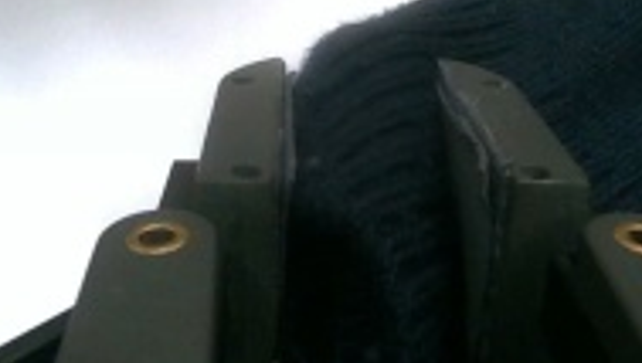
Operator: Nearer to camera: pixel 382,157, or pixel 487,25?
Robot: Pixel 382,157
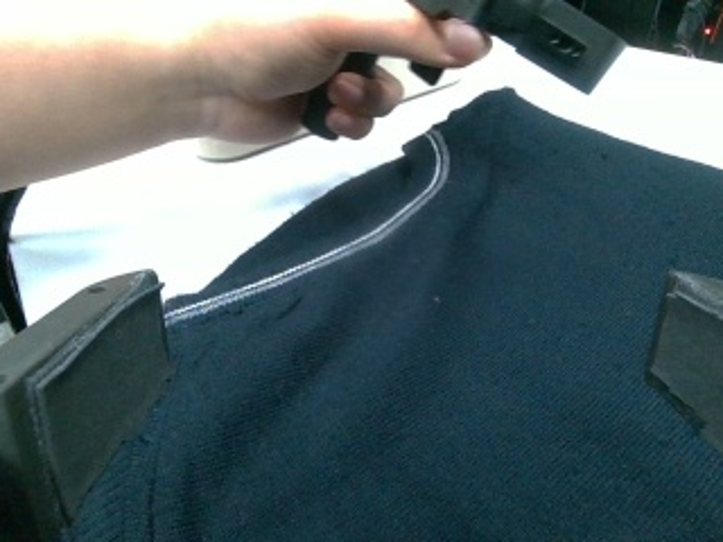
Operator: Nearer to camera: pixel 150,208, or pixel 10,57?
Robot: Pixel 10,57
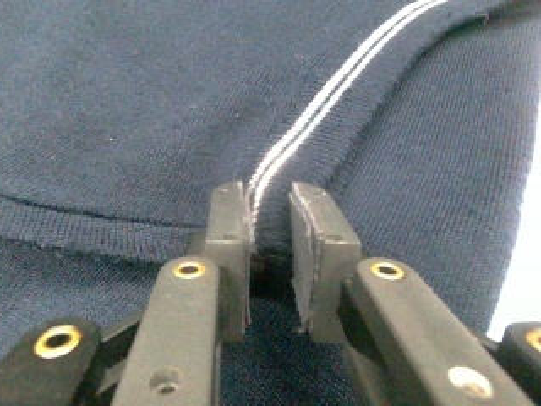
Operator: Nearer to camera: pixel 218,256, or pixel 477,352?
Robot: Pixel 477,352
